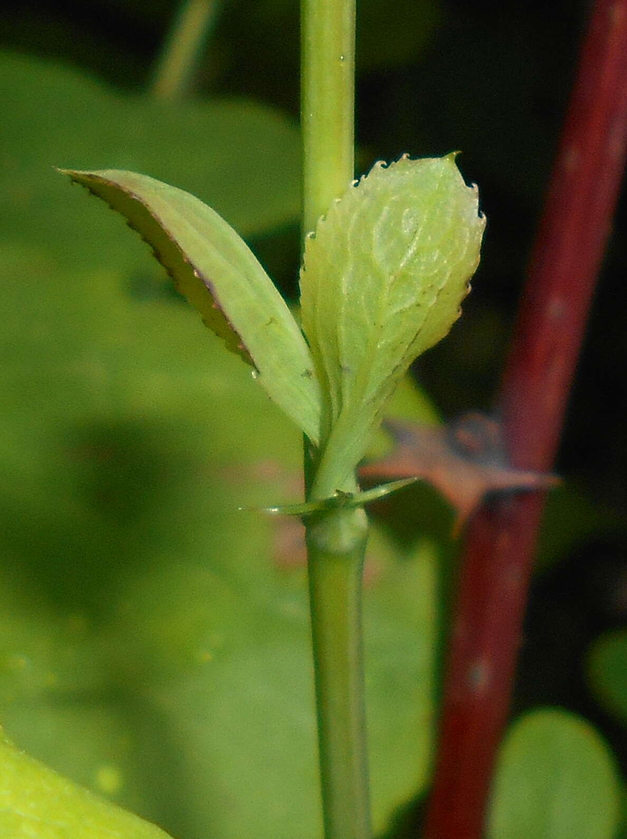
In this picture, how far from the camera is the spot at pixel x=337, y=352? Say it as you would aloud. Eighty-two millimetres.
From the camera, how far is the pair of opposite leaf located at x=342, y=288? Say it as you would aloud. Eighty millimetres.
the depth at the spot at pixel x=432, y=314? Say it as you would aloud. Eighty-two millimetres.
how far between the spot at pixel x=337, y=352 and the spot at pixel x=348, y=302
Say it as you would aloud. Three millimetres.
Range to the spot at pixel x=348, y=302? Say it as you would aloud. Eighty-one millimetres.
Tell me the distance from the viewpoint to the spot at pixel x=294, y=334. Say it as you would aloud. Eighty-three millimetres.
